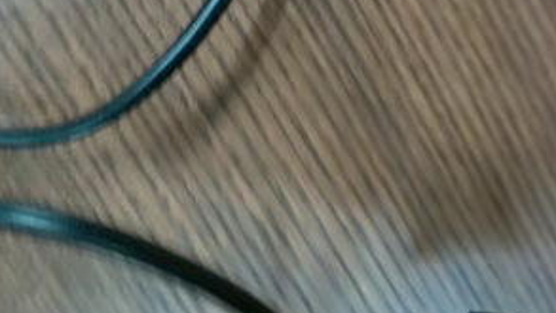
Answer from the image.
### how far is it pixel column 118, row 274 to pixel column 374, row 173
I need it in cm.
5.5

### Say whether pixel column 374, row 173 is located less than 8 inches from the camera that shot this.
yes

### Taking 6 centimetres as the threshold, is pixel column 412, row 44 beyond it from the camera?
yes

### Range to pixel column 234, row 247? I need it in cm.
12.1

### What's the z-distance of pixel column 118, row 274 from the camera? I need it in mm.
124

